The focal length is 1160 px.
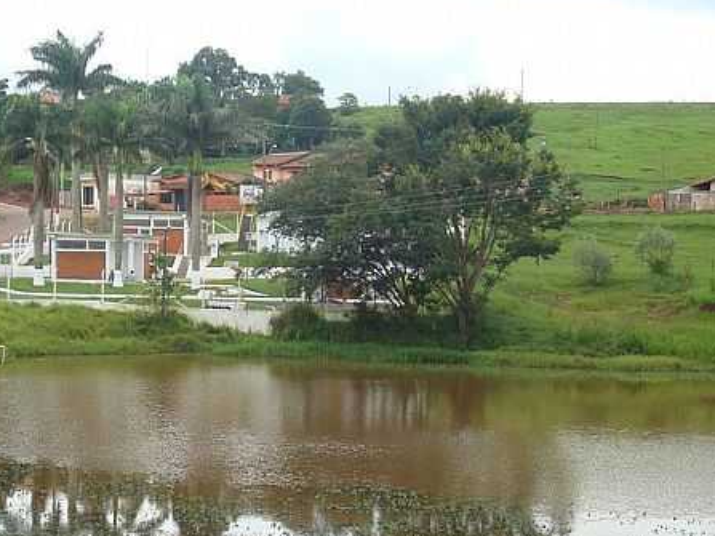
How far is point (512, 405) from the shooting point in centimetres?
3478

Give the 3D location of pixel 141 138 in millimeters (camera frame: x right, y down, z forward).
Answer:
(-12007, -7178, 65003)

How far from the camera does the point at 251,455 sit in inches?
1019

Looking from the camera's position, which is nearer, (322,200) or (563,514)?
(563,514)

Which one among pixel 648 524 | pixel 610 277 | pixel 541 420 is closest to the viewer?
pixel 648 524

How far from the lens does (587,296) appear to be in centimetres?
5403

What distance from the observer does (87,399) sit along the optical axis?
33146mm

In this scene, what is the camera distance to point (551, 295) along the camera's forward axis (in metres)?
54.9

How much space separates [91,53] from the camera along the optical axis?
6815 centimetres

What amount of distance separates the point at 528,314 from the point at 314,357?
1054 centimetres

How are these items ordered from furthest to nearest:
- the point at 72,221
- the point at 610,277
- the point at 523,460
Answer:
the point at 72,221 > the point at 610,277 > the point at 523,460

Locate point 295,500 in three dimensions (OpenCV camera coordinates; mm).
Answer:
(-1190, 4418, 21850)

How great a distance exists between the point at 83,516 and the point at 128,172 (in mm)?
54699

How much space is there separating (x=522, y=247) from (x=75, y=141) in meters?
29.3

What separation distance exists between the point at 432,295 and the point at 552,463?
1048 inches

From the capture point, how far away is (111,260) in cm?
6474

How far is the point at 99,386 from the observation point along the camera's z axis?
35970mm

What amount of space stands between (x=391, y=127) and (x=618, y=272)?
43.9 feet

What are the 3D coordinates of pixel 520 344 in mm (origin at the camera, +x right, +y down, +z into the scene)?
(6695, 3153, 47347)

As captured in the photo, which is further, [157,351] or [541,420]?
[157,351]

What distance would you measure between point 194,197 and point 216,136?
143 inches

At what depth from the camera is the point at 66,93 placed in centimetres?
6803
